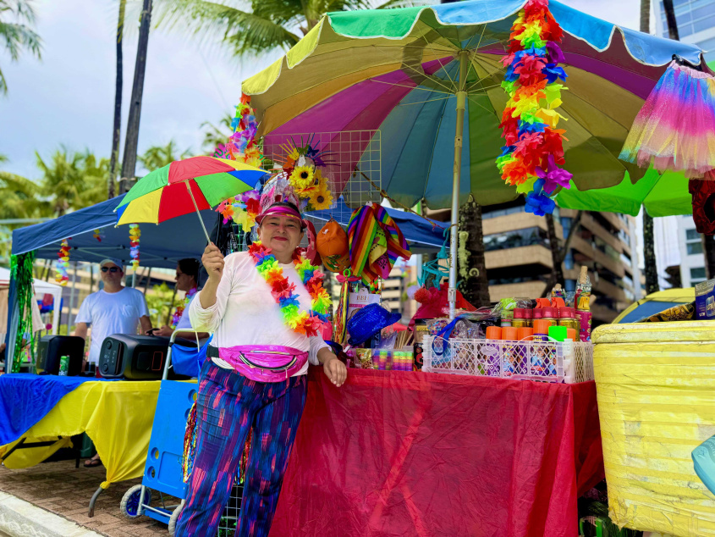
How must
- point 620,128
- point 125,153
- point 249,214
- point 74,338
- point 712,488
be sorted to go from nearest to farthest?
point 712,488 → point 249,214 → point 620,128 → point 74,338 → point 125,153

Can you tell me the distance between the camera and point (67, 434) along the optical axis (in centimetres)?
384

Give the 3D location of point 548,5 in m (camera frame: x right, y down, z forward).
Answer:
(0.87, -1.19, 2.40)

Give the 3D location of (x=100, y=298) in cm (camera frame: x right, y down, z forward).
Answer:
(-256, 30, 528)

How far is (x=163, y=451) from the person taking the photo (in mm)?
3393

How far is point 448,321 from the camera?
2.65m

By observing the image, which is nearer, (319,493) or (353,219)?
(319,493)

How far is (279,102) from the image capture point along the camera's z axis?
3857 millimetres

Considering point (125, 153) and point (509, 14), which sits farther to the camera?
point (125, 153)

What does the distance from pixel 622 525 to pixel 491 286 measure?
39.0 metres

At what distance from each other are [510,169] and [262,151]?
85.0 inches

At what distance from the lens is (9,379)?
4414 mm

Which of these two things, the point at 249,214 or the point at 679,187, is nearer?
the point at 249,214

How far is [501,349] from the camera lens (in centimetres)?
234

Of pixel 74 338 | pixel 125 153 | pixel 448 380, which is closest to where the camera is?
pixel 448 380

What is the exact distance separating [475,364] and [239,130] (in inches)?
88.7

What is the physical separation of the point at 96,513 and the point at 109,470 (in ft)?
1.34

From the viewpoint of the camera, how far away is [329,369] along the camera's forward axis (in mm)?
2602

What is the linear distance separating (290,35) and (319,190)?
10.7 m

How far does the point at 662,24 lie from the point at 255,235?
3710 centimetres

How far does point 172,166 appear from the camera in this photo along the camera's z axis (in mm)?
2580

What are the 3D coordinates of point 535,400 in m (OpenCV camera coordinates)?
(0.71, 0.53, 2.13)

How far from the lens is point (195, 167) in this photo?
260cm
